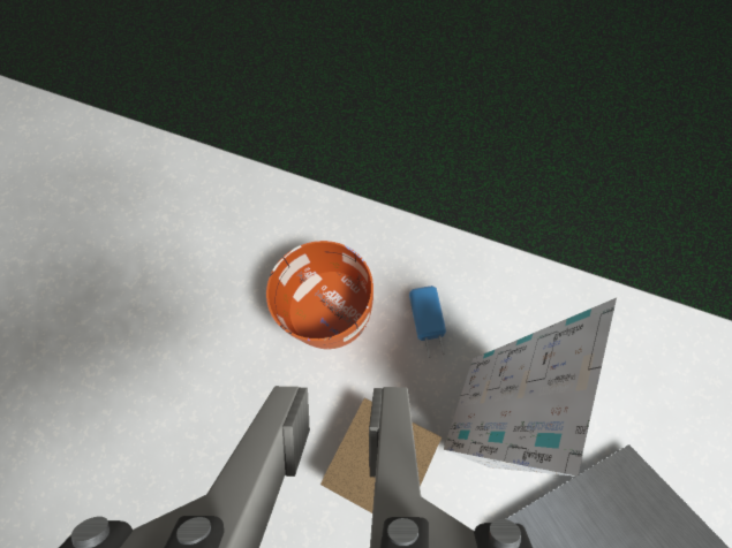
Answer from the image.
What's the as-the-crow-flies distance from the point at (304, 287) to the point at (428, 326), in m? Approx. 0.13 metres
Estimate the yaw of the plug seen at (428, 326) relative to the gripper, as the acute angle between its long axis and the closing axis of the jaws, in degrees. Approx. 79°
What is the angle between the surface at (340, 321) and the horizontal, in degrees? Approx. 0°
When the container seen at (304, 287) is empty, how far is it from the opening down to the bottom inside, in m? Approx. 0.05 metres
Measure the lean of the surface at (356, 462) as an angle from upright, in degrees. Approx. 90°
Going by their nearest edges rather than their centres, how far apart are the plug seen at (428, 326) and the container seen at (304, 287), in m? Approx. 0.03 metres
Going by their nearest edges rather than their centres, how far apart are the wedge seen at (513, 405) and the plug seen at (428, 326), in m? Approx. 0.03 metres
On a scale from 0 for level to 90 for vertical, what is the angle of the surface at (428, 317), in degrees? Approx. 0°
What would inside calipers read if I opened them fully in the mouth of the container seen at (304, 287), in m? Approx. 0.09 metres
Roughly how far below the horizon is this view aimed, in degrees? Approx. 68°
